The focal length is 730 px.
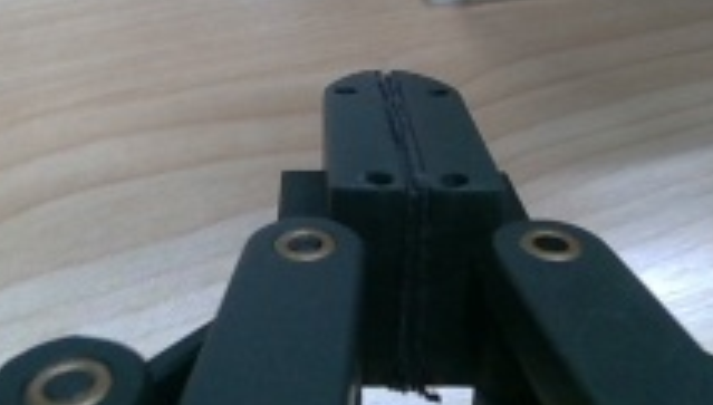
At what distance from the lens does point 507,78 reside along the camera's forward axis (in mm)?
213

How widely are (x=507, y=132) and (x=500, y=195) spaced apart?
0.12m

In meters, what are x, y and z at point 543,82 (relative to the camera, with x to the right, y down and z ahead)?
(0.055, -0.036, 0.215)

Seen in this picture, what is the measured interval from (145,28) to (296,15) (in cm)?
4.5

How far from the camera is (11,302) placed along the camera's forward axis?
0.16 meters

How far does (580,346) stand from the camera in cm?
6.4

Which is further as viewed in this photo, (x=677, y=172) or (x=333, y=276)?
(x=677, y=172)

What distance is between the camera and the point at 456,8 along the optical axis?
226mm

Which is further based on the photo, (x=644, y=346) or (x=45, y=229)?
(x=45, y=229)

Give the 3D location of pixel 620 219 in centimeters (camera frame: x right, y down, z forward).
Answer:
(6.9, 0.4, 19.3)

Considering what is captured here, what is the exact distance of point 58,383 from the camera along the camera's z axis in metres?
0.06

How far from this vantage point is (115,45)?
202 mm

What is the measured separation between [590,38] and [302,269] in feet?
0.59

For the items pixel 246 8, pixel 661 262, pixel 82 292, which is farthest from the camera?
pixel 246 8

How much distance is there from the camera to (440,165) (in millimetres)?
93

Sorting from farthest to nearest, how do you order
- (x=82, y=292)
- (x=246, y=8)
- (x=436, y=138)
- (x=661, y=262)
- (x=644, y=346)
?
(x=246, y=8)
(x=661, y=262)
(x=82, y=292)
(x=436, y=138)
(x=644, y=346)

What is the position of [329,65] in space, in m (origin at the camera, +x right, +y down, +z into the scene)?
(-0.008, -0.040, 0.208)

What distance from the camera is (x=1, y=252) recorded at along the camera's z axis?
16.7cm

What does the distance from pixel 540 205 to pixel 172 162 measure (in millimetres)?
96

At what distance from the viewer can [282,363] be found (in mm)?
61

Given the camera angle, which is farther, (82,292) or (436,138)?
(82,292)

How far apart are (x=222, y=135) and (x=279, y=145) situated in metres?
0.01

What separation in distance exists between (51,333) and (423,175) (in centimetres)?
10.6
